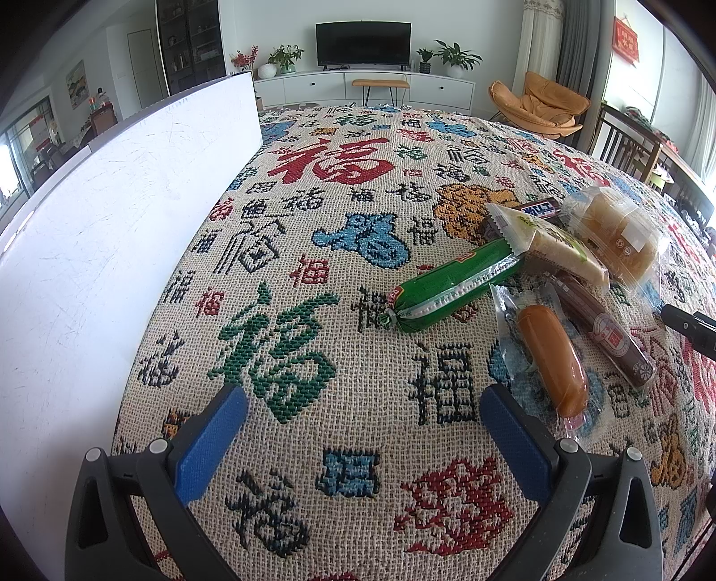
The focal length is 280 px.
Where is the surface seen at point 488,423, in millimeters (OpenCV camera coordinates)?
(51, 47, 97)

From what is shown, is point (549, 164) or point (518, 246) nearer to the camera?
point (518, 246)

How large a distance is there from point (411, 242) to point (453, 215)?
0.049m

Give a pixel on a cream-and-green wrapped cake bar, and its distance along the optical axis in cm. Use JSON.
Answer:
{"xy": [548, 244], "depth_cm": 12.8}

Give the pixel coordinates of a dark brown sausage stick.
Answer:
[602, 331]

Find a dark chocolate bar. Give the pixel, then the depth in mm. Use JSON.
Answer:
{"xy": [539, 209], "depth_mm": 163}

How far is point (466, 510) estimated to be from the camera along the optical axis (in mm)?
83

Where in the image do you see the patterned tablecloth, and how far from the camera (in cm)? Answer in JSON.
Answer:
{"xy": [340, 233], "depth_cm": 17.6}

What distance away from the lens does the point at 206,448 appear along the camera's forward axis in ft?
0.225

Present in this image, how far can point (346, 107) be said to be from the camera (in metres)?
0.394

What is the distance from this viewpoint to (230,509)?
8.2 centimetres

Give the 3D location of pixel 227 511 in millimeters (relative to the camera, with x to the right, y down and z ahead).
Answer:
(-55, 84, 81)

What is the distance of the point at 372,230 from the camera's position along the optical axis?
0.177 metres

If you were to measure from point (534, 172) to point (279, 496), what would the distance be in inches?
14.81

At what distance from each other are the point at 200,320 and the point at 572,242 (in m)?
0.232

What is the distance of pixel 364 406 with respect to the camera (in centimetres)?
11.1

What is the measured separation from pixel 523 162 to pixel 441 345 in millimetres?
296

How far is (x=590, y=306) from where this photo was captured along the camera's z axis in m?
0.123

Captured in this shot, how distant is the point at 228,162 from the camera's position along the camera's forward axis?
0.211 metres

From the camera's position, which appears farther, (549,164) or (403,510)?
(549,164)
